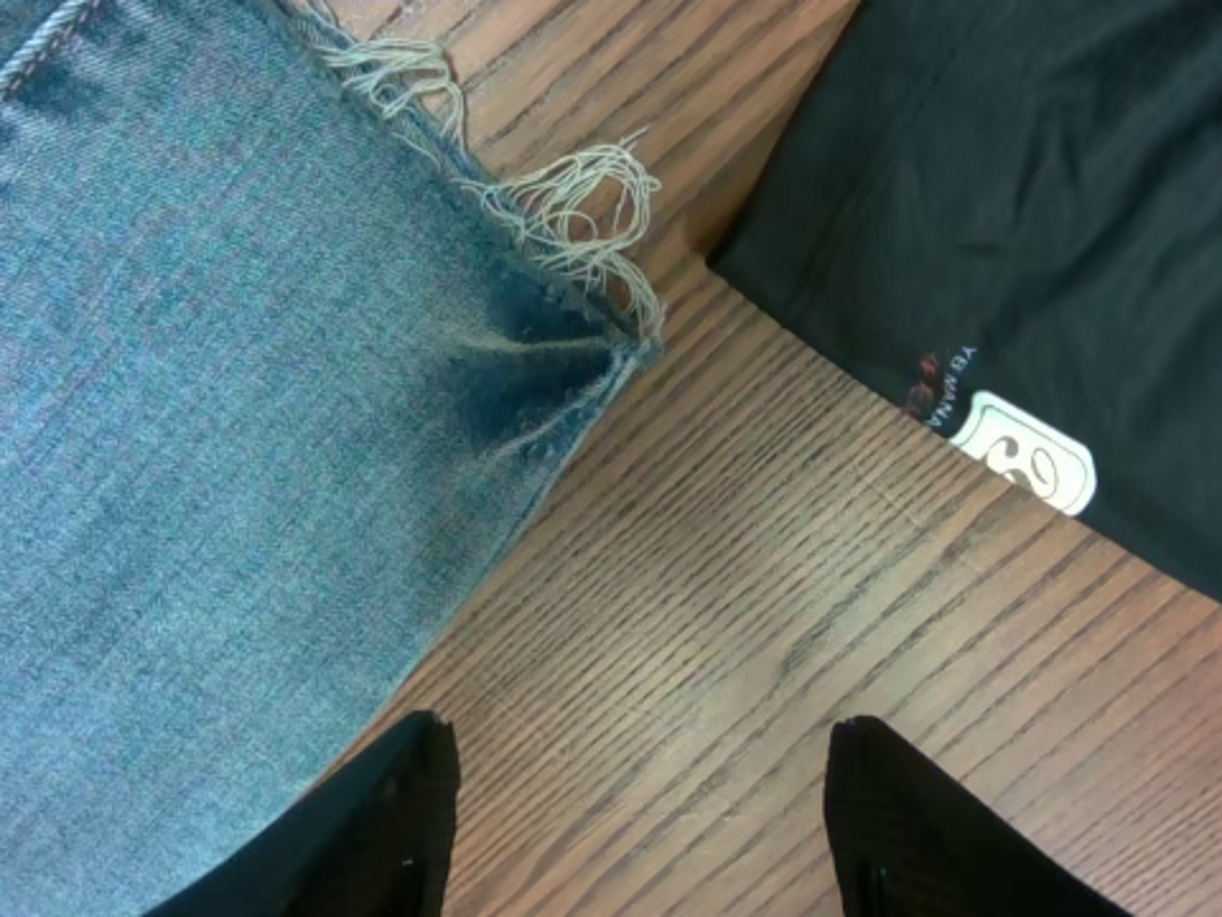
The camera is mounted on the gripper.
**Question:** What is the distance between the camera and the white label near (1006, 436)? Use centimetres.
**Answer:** The camera is 17.7 cm from the white label near (1006, 436).

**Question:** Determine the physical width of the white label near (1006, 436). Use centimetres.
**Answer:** 1.4 cm wide.

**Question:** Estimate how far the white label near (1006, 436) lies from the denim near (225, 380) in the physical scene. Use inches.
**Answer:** Close to 6.3 in.

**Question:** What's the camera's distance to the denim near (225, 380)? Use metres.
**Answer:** Roughly 0.159 m from the viewpoint.

